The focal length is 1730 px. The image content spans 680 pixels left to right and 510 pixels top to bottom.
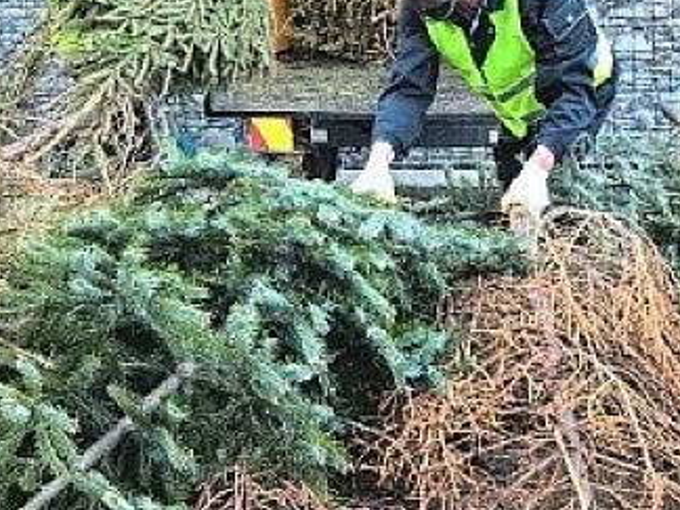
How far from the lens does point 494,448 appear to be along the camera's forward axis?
3062 mm

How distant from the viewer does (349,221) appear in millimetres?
3249

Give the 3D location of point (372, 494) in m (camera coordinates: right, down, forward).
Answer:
(0.06, 0.43, 3.17)

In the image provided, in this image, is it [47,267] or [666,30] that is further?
[666,30]

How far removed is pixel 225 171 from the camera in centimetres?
330

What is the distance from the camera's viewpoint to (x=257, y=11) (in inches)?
215

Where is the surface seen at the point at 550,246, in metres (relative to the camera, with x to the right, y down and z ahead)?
(0.42, -0.02, 3.45)

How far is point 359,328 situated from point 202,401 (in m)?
0.36

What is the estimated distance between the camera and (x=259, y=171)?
10.8ft

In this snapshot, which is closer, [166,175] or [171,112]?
[166,175]

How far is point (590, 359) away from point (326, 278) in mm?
504

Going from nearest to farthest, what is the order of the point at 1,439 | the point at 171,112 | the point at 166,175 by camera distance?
1. the point at 1,439
2. the point at 166,175
3. the point at 171,112

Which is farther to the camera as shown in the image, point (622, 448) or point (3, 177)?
point (3, 177)

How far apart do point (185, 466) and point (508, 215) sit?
1.25 metres

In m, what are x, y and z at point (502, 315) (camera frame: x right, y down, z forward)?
(0.31, 0.12, 3.31)

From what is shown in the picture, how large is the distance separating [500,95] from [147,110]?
991mm

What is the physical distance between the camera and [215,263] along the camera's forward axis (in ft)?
10.4

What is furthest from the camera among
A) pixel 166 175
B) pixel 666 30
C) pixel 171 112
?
pixel 666 30

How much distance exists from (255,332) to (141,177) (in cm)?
72

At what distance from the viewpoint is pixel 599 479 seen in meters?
2.99

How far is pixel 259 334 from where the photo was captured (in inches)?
119

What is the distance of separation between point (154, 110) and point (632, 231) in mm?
1823

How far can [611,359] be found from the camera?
320cm
